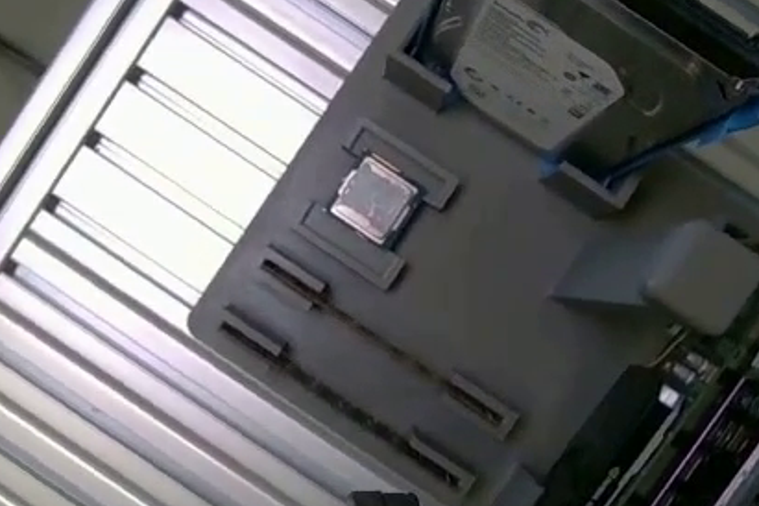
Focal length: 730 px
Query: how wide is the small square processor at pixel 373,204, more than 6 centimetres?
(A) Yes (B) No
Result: B
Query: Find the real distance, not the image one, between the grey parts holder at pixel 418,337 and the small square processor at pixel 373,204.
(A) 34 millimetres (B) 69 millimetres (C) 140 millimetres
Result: B
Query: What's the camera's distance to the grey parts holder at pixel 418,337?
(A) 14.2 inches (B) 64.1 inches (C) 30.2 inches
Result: A
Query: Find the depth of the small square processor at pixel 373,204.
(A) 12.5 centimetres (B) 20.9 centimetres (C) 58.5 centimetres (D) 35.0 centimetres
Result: D
